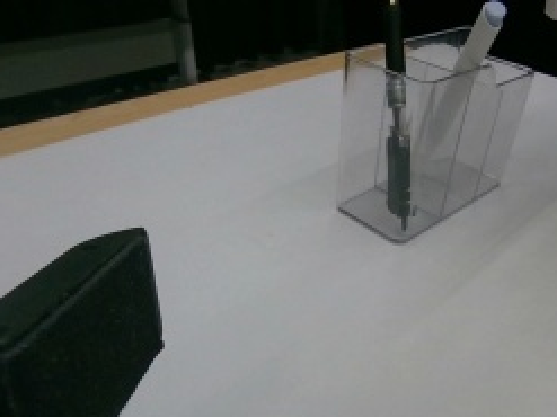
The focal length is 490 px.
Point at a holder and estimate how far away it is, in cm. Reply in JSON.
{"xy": [456, 170], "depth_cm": 31.1}
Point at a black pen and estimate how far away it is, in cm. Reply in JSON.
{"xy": [393, 145], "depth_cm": 27.5}
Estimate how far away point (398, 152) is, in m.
0.28
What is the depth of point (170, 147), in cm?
39.4
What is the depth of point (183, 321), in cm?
24.7
